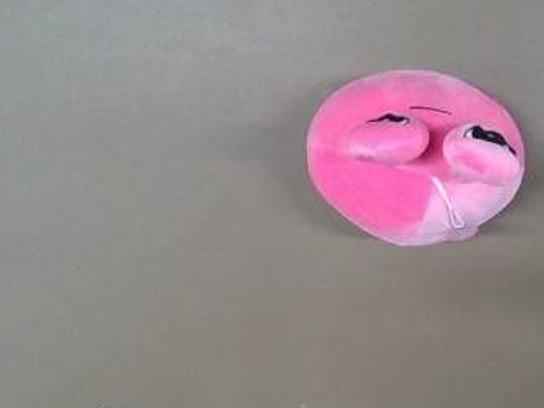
**Question:** Depth estimate for point (67,182), please. A rough figure will do.
**Answer:** 0.68 meters

**Question:** If I'm looking through this camera, how far away is point (307,43)? A rough figure will do.
**Answer:** 0.61 meters

**Question:** the depth at point (129,282)? A rough figure will do.
**Answer:** 0.69 meters

**Question:** how far away is point (10,46) from the camera in this shot
A rough figure will do.
**Answer:** 0.67 meters

**Question:** Tell me the distance between the camera and point (500,322). A rough figure will do.
**Answer:** 0.61 meters

